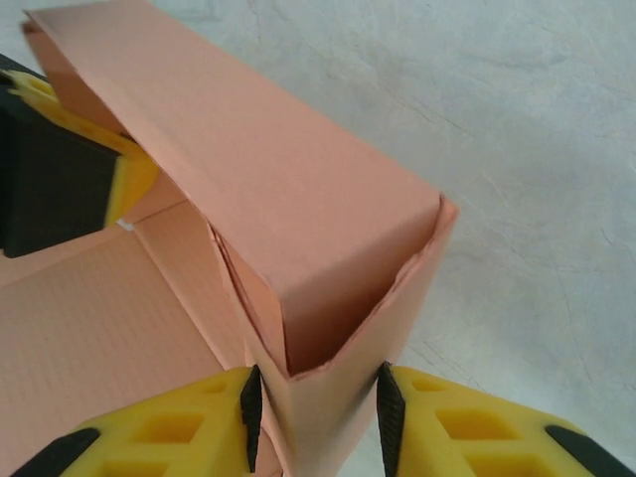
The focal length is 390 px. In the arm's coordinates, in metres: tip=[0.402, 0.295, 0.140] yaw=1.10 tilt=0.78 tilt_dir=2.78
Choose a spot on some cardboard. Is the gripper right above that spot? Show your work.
Cardboard: at (301, 199)
Spot straight below the gripper: (319, 387)
Error right in the picture ≈ 0.001 m
Error up in the picture ≈ 0.033 m
Picture right, in the arm's axes = (cos(yaw), sin(yaw)) = (cos(1.10), sin(1.10)) = (0.454, 0.891)
Picture up, in the arm's axes = (-sin(yaw), cos(yaw)) = (-0.891, 0.454)
Move = error right * picture right + error up * picture up = 0.001 * (0.454, 0.891) + 0.033 * (-0.891, 0.454) = (-0.029, 0.016) m
New position = tip + move = (0.402, 0.295) + (-0.029, 0.016) = (0.373, 0.311) m
Distance to move = sqrt((-0.029)^2 + 0.016^2) = 0.033 m
Lined up (within 0.02 m)? 0.033 >= 0.02, so no
